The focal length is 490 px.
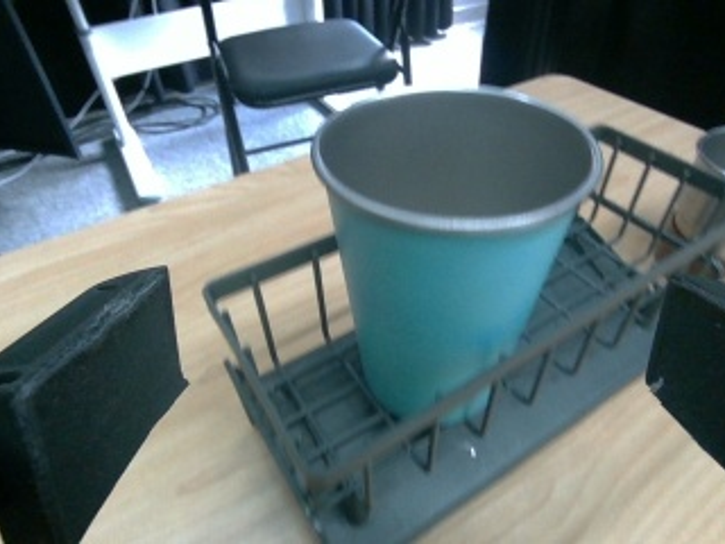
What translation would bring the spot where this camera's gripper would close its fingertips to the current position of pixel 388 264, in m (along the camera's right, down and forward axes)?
(-0.003, -0.010, 0.023)

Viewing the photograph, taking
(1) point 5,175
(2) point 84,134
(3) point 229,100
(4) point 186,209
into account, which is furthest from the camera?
(2) point 84,134

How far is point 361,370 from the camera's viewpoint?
229 mm

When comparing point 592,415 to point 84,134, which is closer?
point 592,415

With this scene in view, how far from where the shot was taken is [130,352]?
0.072m

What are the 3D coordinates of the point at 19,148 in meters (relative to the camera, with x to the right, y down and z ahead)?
(-1.063, -0.382, 1.521)

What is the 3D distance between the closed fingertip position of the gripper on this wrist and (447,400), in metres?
0.050

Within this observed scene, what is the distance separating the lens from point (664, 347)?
82mm

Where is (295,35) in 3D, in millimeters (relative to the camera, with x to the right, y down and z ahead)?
(-165, -583, 1209)

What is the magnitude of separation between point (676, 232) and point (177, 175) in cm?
152.3

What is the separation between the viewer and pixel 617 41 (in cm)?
124.4

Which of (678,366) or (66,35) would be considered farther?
(66,35)

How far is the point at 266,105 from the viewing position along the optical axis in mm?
1030

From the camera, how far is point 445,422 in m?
0.216

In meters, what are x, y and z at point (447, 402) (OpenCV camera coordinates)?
(0.026, 0.040, 0.150)

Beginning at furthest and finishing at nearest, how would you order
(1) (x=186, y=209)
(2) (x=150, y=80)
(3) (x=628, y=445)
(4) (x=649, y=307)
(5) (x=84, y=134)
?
(2) (x=150, y=80)
(5) (x=84, y=134)
(1) (x=186, y=209)
(4) (x=649, y=307)
(3) (x=628, y=445)

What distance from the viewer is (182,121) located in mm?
1851

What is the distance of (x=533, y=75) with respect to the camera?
1393mm

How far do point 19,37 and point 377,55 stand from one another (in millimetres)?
906

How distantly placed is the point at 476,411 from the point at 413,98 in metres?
0.139

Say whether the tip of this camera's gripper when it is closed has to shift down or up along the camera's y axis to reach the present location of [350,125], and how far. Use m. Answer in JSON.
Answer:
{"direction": "up", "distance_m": 0.057}

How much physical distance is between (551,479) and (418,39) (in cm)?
245.0

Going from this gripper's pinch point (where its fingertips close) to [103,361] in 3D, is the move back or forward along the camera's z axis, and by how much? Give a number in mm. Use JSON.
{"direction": "back", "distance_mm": 47}

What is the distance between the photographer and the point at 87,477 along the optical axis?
6.4 cm

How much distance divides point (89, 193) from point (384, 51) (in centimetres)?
103.9

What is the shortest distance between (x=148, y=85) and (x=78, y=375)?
6.960 ft

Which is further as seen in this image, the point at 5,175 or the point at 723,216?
the point at 5,175
